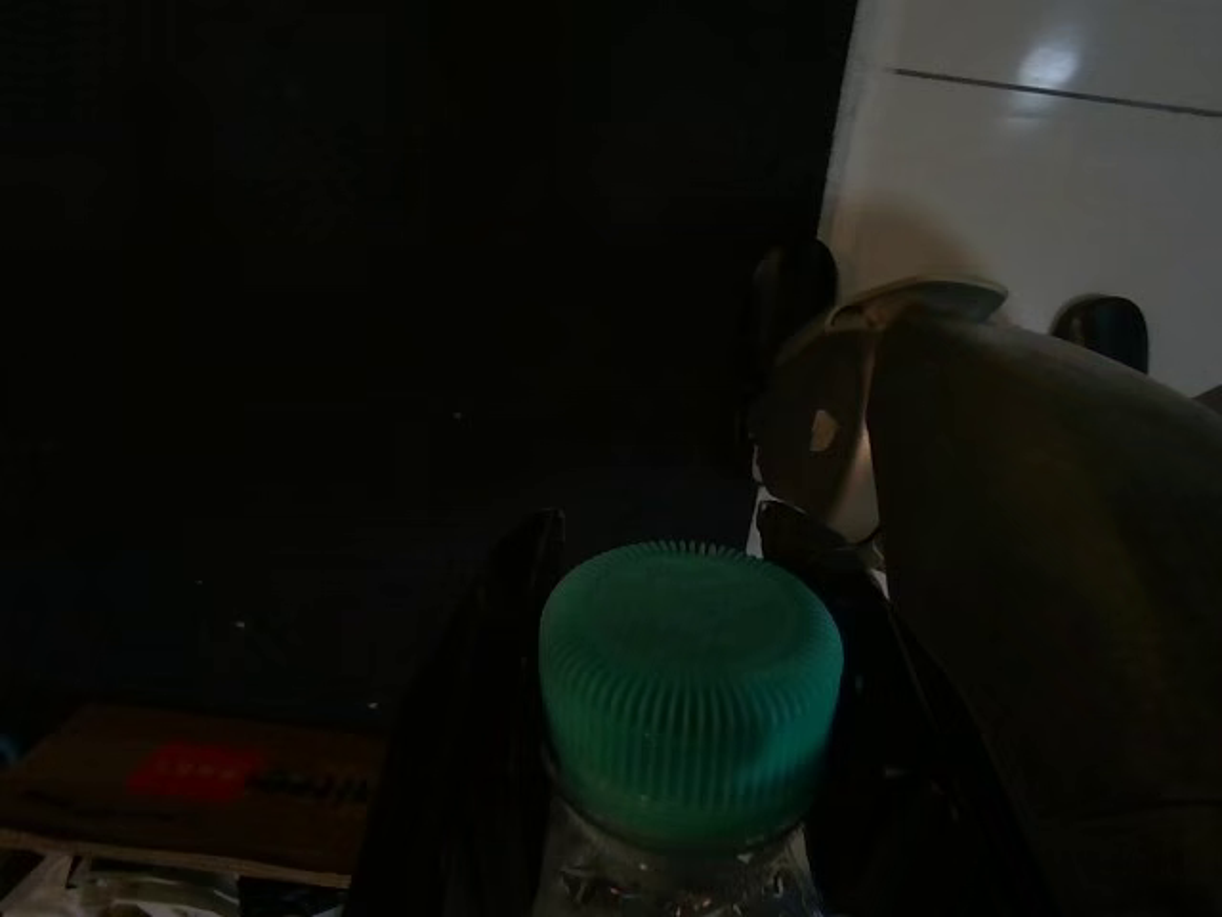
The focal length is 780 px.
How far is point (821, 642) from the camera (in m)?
0.072
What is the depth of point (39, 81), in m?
0.567
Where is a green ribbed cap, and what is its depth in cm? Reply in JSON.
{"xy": [690, 658], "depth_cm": 6.9}
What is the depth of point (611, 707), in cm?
6.7
